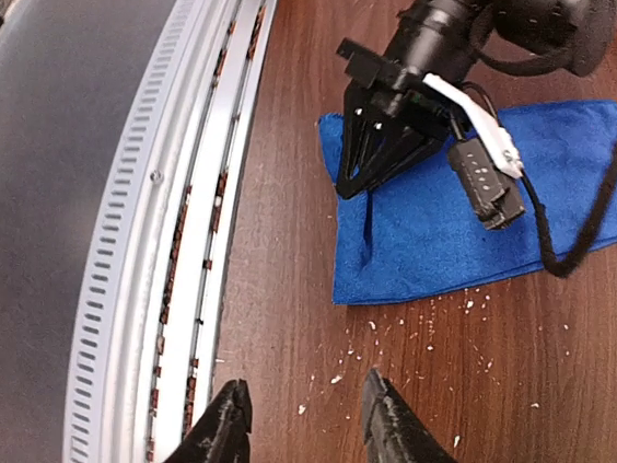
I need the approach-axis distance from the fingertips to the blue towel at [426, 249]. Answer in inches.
Approx. 6.3in
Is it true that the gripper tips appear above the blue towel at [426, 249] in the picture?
No
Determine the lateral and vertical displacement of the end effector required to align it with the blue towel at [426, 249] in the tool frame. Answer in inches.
Right 3.5in, down 2.0in
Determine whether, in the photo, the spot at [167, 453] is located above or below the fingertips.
Below
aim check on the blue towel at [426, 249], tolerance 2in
No
